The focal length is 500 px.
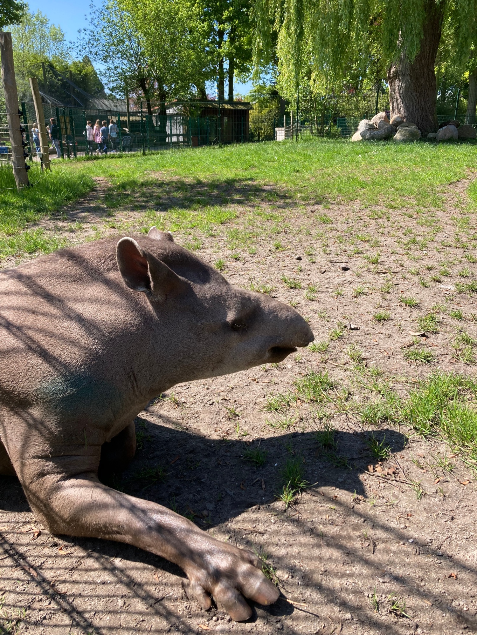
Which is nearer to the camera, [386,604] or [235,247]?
[386,604]

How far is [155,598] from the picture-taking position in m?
2.16

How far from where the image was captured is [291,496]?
270 cm

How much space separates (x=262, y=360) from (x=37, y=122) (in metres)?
15.5

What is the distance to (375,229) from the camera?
7.98m

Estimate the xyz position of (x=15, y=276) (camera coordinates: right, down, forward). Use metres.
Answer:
(-1.28, -0.23, 2.86)

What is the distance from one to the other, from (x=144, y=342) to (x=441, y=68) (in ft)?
113

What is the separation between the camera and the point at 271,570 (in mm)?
2260

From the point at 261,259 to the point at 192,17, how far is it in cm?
3771

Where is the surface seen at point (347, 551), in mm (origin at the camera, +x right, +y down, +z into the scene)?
(518, 1111, 2363)

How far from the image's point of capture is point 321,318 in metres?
4.93

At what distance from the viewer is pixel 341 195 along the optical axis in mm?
10320

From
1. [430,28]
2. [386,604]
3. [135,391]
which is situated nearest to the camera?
[386,604]

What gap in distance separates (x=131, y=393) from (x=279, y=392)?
144cm

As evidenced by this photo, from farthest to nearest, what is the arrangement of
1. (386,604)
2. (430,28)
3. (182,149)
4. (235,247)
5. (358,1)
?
(182,149), (430,28), (358,1), (235,247), (386,604)

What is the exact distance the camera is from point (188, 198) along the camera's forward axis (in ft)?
34.7

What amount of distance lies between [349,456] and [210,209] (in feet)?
23.4

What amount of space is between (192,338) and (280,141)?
2219cm

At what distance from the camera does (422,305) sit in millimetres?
5113

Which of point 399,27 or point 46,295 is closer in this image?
point 46,295

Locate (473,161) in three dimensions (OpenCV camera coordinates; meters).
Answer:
(6.37, -4.26, 13.54)

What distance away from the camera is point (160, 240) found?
2963 millimetres

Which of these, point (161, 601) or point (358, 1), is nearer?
point (161, 601)
